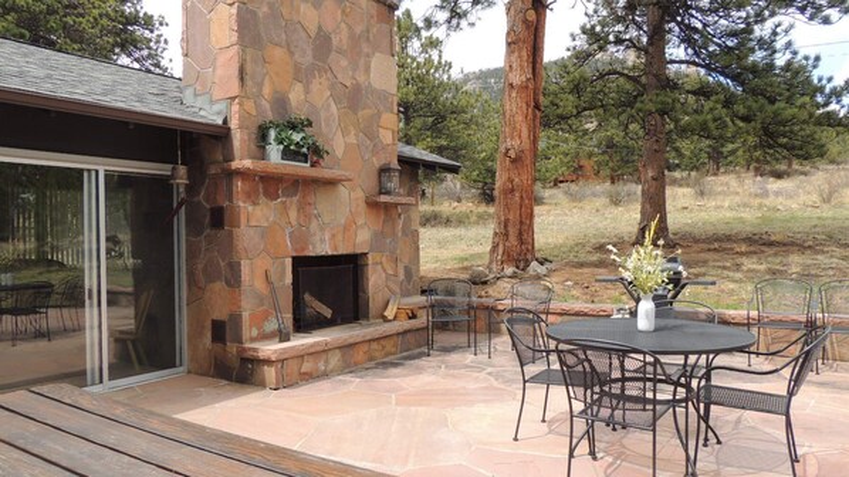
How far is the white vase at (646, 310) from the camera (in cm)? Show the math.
Edge pixels: (646, 294), (646, 331)
Actual span ≈ 23.7 cm
Apparent span = 331 − 294 = 37 px
Focal length ≈ 590 px
Distance = focal length × actual span ÷ apparent span = 590 × 23.7 ÷ 37 = 377.9 cm
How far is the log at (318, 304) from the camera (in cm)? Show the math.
Edge pixels: (303, 296), (332, 317)
Actual span ≈ 38.2 cm
Apparent span = √((332 − 303)² + (317 − 296)²) = 36 px
Distance = focal length × actual span ÷ apparent span = 590 × 38.2 ÷ 36 = 626.1 cm
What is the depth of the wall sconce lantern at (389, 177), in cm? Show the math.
Edge pixels: (390, 162), (388, 195)
Actual span ≈ 37.1 cm
Apparent span = √((390 − 388)² + (195 − 162)²) = 33 px
Distance = focal length × actual span ÷ apparent span = 590 × 37.1 ÷ 33 = 663.3 cm
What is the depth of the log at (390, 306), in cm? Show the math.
Edge pixels: (397, 296), (386, 320)
Actual span ≈ 30.2 cm
Apparent span = √((397 − 386)² + (320 − 296)²) = 26 px
Distance = focal length × actual span ÷ apparent span = 590 × 30.2 ÷ 26 = 685.3 cm
